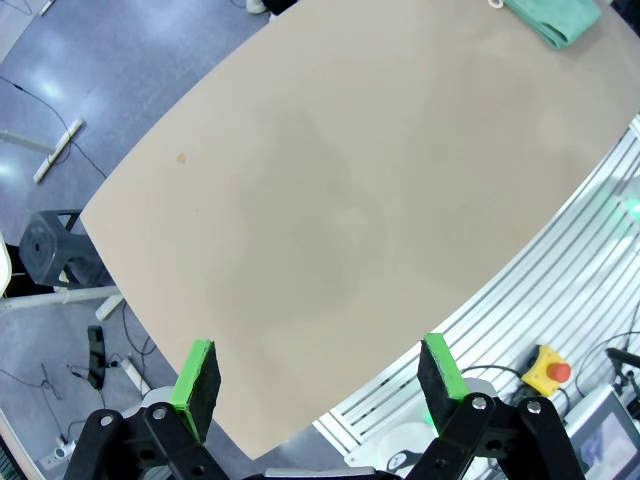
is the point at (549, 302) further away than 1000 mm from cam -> no
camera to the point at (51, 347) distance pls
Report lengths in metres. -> I'd estimate 1.708 m.
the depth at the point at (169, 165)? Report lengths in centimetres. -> Somewhere near 61.2 cm.
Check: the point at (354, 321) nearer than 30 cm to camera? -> no
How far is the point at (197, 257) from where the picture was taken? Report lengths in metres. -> Close to 0.596 m.
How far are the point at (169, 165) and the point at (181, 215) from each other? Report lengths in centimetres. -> I'd say 9.9 cm.
